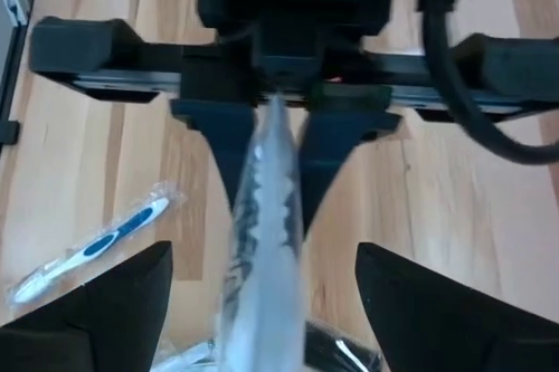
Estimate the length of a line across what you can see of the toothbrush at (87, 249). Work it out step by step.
Physical size ≈ 16.6 cm
Edge pixels: (12, 299), (166, 198)
Size in pixels = √((166 - 12)² + (299 - 198)²) = 184 px
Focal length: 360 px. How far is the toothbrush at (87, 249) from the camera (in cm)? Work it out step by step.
Depth = focal length × physical size / size in pixels = 360 × 16.6 / 184 = 32.5 cm
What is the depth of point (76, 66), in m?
0.125
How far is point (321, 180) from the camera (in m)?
0.130
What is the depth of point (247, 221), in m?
0.119
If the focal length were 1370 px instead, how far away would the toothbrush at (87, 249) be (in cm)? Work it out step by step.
Depth = focal length × physical size / size in pixels = 1370 × 16.6 / 184 = 123.6 cm
